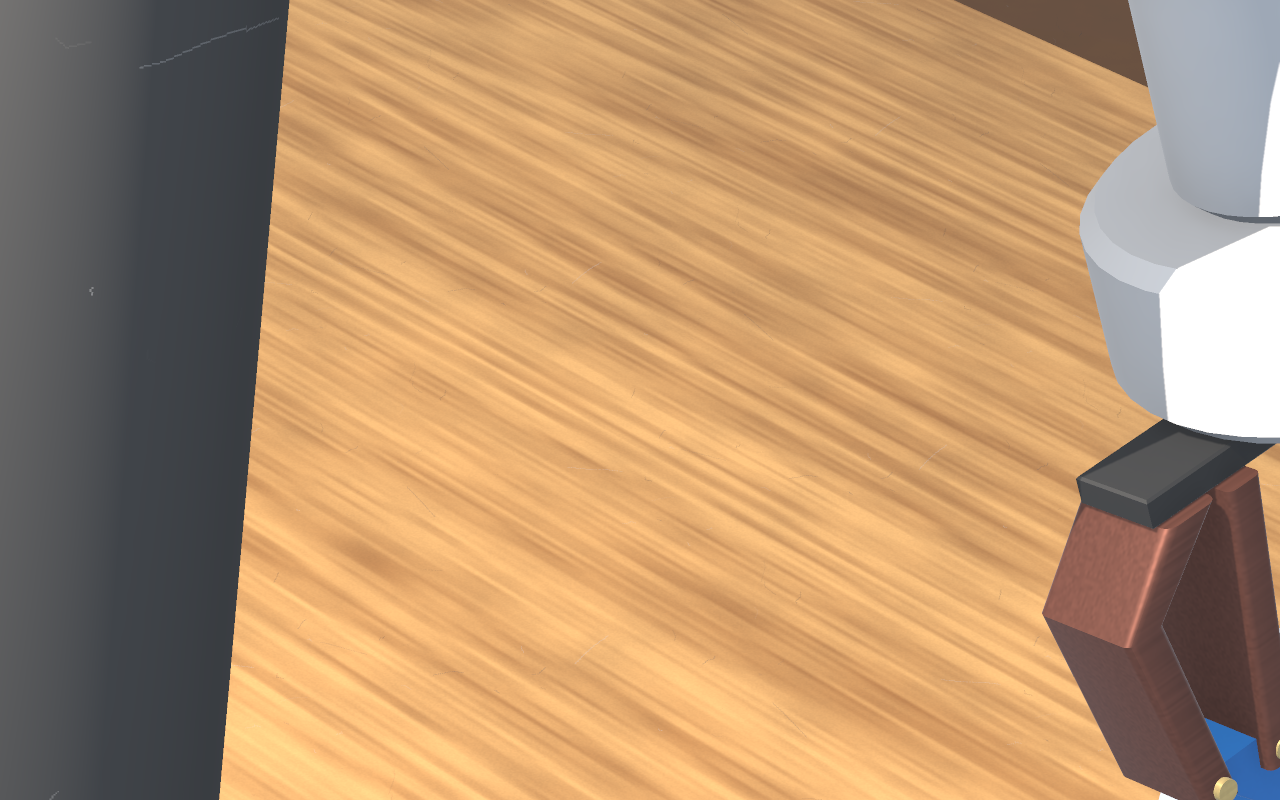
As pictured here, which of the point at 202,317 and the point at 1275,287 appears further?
the point at 1275,287

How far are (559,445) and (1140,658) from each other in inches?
24.09

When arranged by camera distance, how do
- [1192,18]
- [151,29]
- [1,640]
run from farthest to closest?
1. [1192,18]
2. [1,640]
3. [151,29]

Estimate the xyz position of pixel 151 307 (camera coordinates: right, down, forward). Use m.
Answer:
(-0.074, -0.014, 0.656)

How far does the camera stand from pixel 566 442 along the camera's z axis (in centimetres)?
135.4

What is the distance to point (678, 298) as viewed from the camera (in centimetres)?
143.1

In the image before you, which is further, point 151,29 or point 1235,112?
point 1235,112

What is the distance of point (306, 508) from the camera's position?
4.322 ft

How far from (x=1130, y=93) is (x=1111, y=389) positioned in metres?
0.205

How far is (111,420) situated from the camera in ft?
2.180

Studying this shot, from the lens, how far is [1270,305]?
73.4cm

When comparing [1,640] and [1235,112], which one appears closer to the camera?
[1,640]

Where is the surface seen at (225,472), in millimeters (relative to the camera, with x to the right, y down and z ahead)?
(-66, 12, 689)

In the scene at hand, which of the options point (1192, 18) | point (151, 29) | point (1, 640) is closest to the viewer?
point (151, 29)

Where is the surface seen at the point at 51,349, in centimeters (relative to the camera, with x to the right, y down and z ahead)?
(-8.9, -0.8, 65.5)

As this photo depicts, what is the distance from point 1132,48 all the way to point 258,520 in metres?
2.193

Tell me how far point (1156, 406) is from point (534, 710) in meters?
0.494

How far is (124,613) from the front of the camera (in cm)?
68.4

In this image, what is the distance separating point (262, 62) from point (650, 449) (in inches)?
27.82

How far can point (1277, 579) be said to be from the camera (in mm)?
1306

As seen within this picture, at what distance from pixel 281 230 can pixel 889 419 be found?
0.226 metres

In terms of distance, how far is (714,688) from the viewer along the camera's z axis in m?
1.247

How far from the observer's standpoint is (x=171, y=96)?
2.094ft
